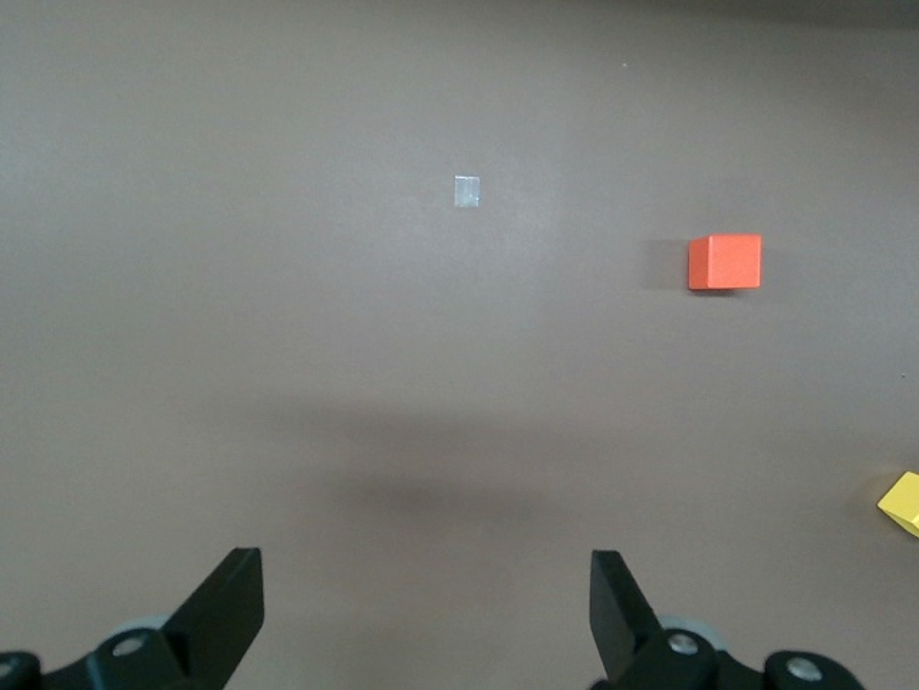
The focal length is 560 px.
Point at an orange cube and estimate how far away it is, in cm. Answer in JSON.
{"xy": [722, 259], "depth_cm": 51.8}
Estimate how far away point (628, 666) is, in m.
0.105
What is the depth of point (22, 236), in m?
0.554
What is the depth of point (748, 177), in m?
0.552
